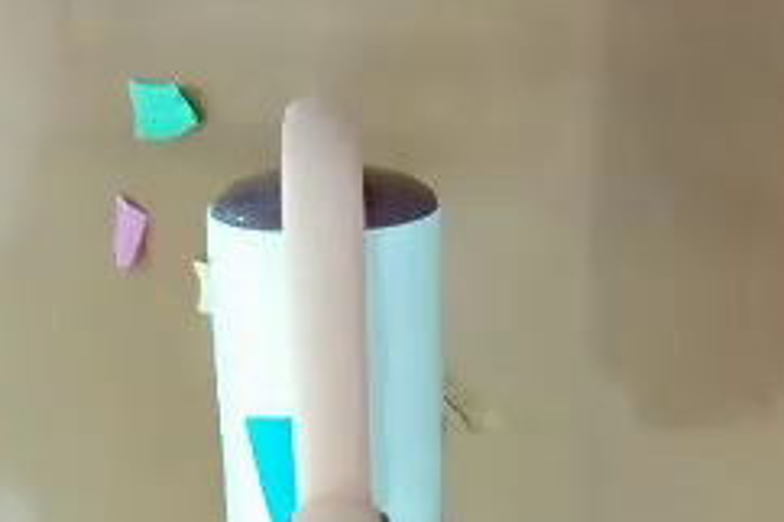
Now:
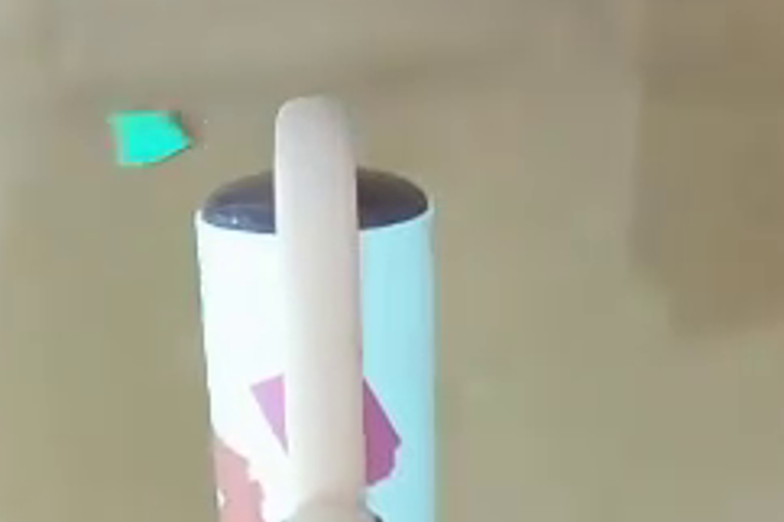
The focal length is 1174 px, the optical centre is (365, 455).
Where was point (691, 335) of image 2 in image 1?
[715, 383]
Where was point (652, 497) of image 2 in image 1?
out of view
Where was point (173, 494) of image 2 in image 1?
[191, 480]
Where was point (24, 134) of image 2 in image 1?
[48, 94]
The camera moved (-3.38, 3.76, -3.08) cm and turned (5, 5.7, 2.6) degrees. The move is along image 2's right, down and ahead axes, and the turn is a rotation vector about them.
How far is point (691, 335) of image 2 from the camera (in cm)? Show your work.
Same point in image 1: (715, 383)
Lens distortion: too large to triangulate
Depth ~ 31.9 cm
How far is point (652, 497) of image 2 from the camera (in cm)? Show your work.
Same point in image 1: out of view, so can't triangulate
Depth ~ 34.1 cm
